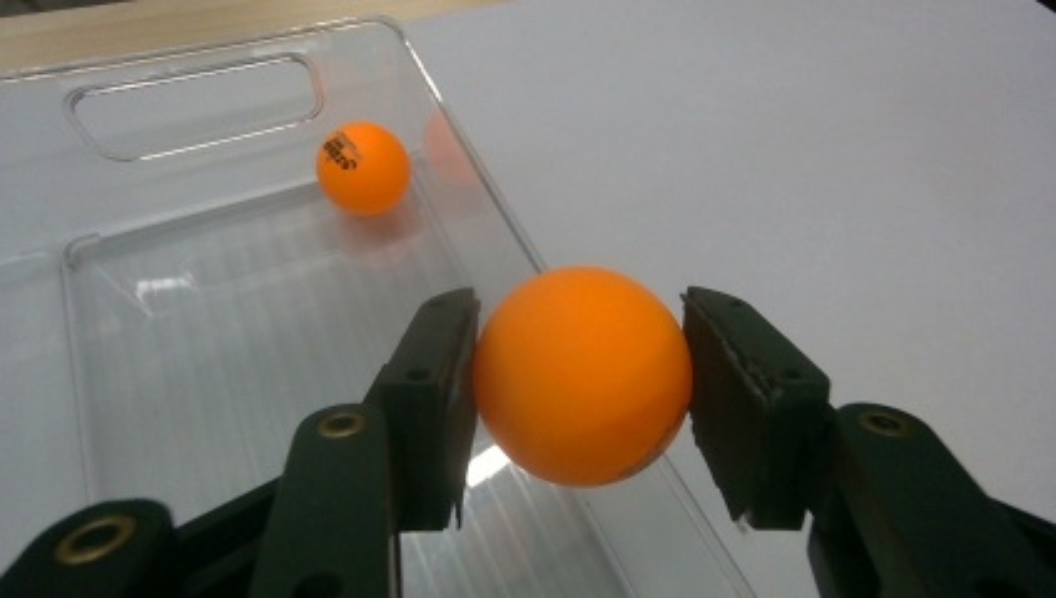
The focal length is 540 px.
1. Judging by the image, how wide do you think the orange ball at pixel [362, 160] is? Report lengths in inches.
The orange ball at pixel [362, 160]: about 1.4 in.
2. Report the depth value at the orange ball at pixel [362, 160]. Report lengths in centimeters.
It's roughly 22.1 cm from the lens.
